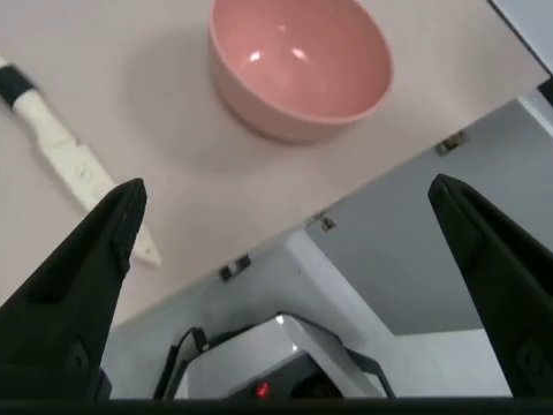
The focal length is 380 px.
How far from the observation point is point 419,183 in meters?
0.695

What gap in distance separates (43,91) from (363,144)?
283mm

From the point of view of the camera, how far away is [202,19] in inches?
14.55

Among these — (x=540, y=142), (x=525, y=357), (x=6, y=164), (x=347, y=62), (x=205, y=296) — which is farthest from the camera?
(x=205, y=296)

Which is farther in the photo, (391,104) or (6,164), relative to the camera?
(391,104)

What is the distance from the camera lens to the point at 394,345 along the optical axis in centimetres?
118.8

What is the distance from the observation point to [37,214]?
0.832 feet

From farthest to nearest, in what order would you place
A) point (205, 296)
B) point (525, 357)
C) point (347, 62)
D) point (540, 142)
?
1. point (205, 296)
2. point (540, 142)
3. point (347, 62)
4. point (525, 357)

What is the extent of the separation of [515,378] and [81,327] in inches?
3.94

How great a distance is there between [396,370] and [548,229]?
75.7cm

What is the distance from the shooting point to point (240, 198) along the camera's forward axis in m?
0.308

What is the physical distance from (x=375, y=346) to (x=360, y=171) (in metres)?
0.953

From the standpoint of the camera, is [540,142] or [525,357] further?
[540,142]

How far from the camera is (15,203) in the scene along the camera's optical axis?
9.92 inches

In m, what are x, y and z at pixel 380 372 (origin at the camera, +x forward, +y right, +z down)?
(0.900, 0.249, 0.395)

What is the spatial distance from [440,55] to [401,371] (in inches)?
39.61

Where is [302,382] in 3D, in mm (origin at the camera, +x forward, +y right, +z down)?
(816, 56, 380)

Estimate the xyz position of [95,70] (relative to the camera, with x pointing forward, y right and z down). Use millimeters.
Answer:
(310, -152, -114)

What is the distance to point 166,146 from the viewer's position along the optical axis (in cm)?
30.5

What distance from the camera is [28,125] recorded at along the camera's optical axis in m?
0.274

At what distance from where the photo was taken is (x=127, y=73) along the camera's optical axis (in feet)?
1.047

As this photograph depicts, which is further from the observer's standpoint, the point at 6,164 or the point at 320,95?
the point at 320,95

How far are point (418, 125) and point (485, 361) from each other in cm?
122.7
